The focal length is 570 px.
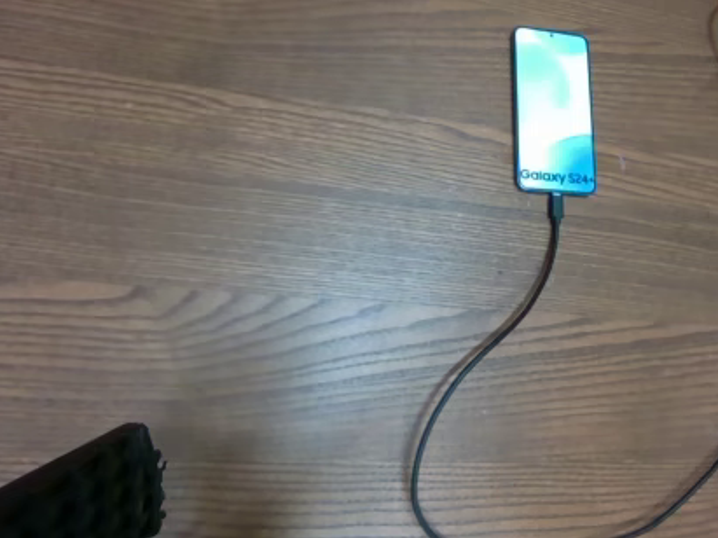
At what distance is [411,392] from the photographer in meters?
0.444

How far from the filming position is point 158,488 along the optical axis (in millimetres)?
103

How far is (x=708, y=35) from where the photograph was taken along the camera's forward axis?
1.766 feet

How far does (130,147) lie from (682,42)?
0.523 m

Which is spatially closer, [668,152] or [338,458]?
[338,458]

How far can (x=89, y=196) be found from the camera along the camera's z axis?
0.441m

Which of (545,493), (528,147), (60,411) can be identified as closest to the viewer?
(60,411)

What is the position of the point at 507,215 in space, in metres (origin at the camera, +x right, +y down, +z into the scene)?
(0.128, -0.046, 0.478)

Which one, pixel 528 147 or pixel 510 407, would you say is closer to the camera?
pixel 510 407

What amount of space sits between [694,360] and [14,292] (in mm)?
545

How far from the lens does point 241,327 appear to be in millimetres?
438

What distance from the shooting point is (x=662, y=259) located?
1.608 ft

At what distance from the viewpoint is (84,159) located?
444 millimetres

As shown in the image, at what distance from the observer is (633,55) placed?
522 mm

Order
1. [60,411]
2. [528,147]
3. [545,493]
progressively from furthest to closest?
[528,147] → [545,493] → [60,411]

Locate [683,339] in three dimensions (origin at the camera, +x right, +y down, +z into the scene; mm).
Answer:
(293, 64, 480)

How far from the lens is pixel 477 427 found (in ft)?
1.464

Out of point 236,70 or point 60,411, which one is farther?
point 236,70

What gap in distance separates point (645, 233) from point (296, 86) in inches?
13.20

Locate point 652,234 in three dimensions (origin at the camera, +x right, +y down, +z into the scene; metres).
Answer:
(0.270, -0.031, 0.493)

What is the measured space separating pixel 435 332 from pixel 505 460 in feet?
0.380

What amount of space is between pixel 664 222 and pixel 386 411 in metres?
0.308

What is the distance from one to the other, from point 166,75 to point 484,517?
42.5 centimetres
